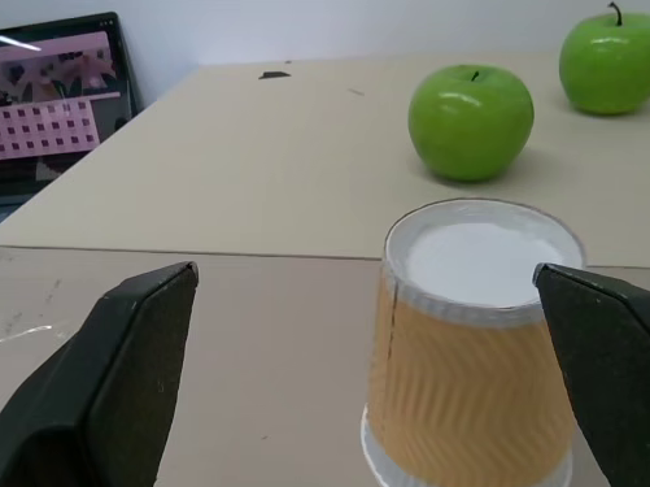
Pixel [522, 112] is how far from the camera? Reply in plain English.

Measured from the camera, pixel [522, 112] is 12.1 inches away.

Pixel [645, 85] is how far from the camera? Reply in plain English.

Measured from the camera, pixel [645, 85] is 14.9 inches away.

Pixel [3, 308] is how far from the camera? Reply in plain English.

Measured from the camera, pixel [3, 308] is 10.5 inches away.

